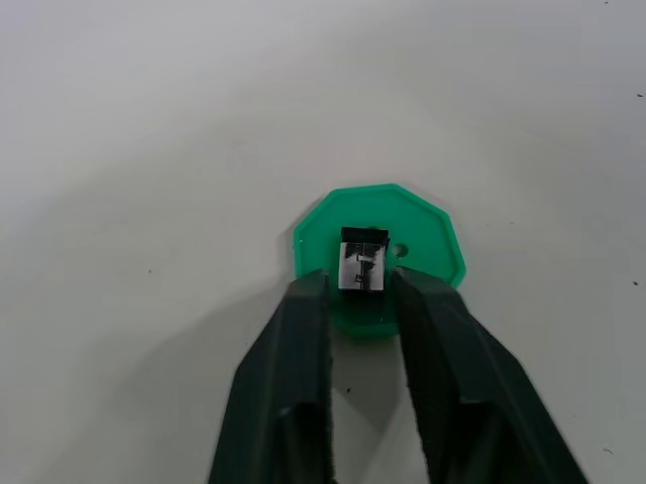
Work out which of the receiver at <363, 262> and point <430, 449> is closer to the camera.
point <430, 449>

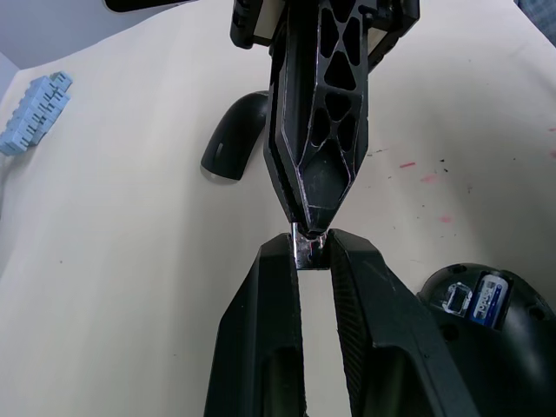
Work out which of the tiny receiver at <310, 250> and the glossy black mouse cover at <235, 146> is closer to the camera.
tiny receiver

